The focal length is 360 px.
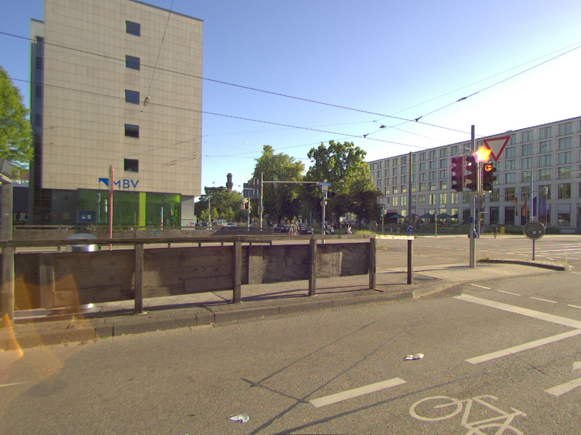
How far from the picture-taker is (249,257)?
19.5 feet

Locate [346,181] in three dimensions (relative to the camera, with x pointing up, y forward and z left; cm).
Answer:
(581, 5955, -943)

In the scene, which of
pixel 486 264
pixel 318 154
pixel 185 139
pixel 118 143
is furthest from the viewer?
pixel 318 154

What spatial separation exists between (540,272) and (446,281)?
13.1 ft

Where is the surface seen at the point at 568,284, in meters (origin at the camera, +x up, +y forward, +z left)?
(-1.55, 8.23, -6.68)

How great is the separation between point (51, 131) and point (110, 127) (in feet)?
15.7

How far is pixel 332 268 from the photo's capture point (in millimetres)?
6812

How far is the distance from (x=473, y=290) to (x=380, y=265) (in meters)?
3.83

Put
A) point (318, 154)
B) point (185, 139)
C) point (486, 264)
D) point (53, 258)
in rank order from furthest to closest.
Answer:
1. point (318, 154)
2. point (185, 139)
3. point (486, 264)
4. point (53, 258)

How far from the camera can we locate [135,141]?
3693cm

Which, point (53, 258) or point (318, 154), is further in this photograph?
point (318, 154)

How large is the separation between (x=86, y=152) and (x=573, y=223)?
278ft

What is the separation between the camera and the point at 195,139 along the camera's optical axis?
39.6 m

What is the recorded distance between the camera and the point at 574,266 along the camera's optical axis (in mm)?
11286

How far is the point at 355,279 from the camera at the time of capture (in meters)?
8.13

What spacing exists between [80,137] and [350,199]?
39.4m

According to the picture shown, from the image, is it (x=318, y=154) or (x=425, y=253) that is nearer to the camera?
(x=425, y=253)

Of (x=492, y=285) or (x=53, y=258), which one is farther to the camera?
(x=492, y=285)

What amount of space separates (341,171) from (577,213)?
1924 inches

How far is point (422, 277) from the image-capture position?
8.83 metres

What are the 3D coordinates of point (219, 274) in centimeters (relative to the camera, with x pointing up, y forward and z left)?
(-86, 566, 110)

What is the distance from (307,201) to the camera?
238ft

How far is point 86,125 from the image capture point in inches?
1380
